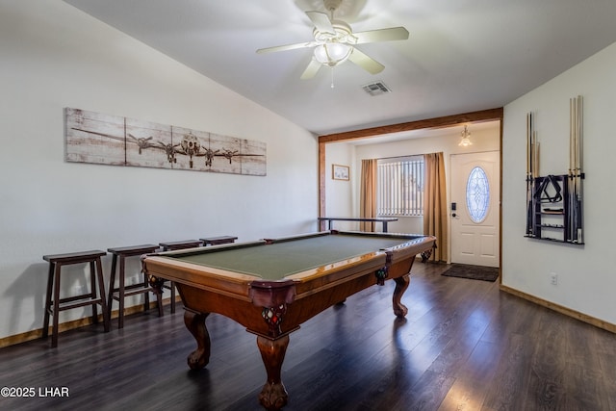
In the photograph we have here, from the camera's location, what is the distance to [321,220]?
578 cm

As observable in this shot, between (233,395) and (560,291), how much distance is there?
10.9ft

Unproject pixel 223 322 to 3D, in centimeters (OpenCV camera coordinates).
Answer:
(-80, 111, 303)

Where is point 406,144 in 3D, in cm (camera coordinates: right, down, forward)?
(194, -120, 632)

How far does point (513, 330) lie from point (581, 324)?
70 centimetres

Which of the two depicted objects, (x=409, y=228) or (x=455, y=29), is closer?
(x=455, y=29)

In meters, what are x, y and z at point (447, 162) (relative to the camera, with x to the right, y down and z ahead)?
(2.55, -0.79, 5.87)

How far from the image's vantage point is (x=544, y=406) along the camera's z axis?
1.74 metres

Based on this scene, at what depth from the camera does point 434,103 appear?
4.05 meters

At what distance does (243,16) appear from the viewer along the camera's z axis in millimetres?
2762

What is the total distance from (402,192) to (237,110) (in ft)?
12.1

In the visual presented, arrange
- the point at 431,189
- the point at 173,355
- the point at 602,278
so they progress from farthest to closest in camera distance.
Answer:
the point at 431,189
the point at 602,278
the point at 173,355

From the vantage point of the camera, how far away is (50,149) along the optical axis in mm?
2816

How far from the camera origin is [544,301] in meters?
3.44

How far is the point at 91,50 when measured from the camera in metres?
3.04

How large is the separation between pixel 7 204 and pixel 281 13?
272 cm

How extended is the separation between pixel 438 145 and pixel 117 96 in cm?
512

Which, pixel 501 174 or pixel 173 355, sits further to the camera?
pixel 501 174

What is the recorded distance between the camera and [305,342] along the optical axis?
8.49 ft

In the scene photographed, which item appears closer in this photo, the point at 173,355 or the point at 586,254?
the point at 173,355

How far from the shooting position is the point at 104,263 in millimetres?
3166

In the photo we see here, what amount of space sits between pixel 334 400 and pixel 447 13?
278 centimetres

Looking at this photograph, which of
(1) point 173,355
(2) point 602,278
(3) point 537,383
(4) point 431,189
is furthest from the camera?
(4) point 431,189
